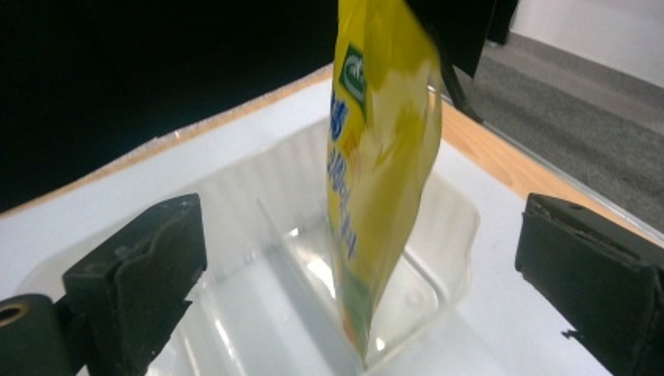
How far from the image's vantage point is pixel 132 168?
0.38 metres

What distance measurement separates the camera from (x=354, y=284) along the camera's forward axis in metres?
0.15

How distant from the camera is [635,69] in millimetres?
1277

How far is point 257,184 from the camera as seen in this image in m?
0.25

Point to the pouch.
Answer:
[379, 157]

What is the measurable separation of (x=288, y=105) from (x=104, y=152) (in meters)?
1.00

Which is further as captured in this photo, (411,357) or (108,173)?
(108,173)

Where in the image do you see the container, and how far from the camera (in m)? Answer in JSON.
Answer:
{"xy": [454, 227], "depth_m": 0.207}

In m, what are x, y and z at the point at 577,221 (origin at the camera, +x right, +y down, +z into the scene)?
(0.053, 0.007, 0.073)

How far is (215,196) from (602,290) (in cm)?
21.5

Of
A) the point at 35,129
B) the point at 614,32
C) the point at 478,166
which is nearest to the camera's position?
the point at 478,166

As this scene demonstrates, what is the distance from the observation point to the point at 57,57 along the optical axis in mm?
899

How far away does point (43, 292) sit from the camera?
19.0 centimetres

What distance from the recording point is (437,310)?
0.24m

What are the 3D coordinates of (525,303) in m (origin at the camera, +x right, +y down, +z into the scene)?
(0.137, 0.081, 0.238)

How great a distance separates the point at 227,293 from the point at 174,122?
109.7 centimetres

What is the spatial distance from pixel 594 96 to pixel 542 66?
0.26 meters

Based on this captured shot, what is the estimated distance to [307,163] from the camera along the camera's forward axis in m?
0.26

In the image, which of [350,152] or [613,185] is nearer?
[350,152]
